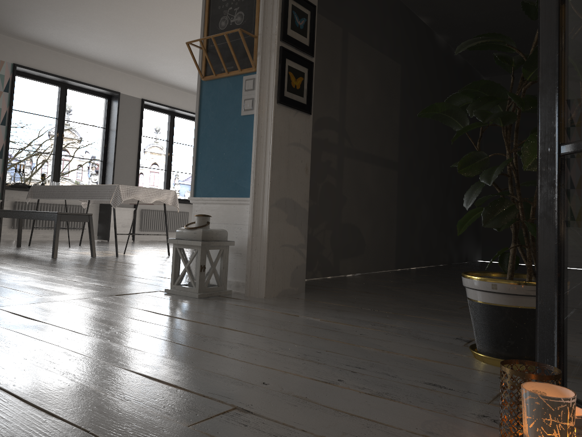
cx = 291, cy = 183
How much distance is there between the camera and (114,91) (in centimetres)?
880

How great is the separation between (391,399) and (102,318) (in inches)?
54.5

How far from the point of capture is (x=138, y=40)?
7.32m

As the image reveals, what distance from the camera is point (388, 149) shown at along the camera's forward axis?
17.5 ft

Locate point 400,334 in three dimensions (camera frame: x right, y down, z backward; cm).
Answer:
(46, 64, -213)

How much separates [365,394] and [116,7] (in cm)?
603

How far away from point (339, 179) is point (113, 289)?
7.31ft

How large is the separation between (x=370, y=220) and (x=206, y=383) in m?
3.79

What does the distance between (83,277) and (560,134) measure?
10.6ft

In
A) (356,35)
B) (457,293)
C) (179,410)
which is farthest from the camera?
(356,35)

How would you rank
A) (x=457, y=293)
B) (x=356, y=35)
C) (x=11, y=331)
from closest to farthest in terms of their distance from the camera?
(x=11, y=331) < (x=457, y=293) < (x=356, y=35)

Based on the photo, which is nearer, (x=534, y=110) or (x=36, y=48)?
(x=534, y=110)

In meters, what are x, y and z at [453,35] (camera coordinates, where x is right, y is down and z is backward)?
(2.13, -1.94, -6.58)

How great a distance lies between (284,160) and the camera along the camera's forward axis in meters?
3.14

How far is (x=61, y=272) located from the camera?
12.5 ft

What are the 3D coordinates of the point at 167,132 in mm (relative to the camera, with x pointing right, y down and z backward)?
(-2469, -1027, -10090)

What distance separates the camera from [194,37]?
7080 mm

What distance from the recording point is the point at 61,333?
1885 mm

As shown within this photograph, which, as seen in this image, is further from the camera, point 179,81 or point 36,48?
point 179,81

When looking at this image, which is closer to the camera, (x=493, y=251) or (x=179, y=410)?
(x=179, y=410)

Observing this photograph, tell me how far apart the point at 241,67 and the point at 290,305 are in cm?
155

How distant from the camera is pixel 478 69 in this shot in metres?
7.91

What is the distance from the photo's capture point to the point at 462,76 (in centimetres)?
737
